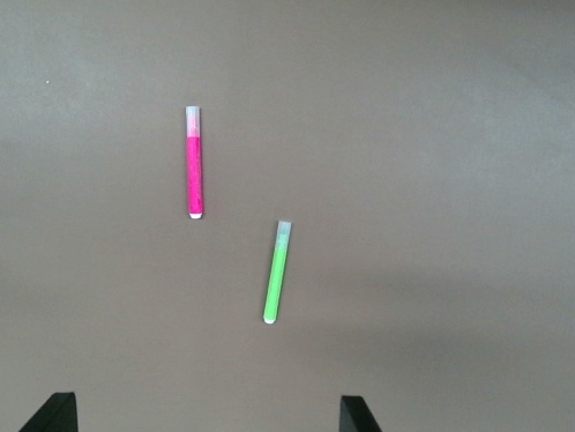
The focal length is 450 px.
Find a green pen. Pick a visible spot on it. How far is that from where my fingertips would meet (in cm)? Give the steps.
Where the fingertips would meet: at (213, 407), depth ≈ 16.4 cm
Green pen: at (284, 225), depth ≈ 55.5 cm
Ahead = object depth − fingertip depth = 55.5 − 16.4 = 39.1 cm
Right of the fingertips ≈ 6.2 cm
Down from the fingertips ≈ -8.3 cm
Distance = √(ahead² + right² + down²) = √(39.1² + 6.2² + (-8.3)²) = 40.4 cm
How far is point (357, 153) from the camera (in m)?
0.542
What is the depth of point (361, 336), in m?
0.586
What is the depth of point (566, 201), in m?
0.552
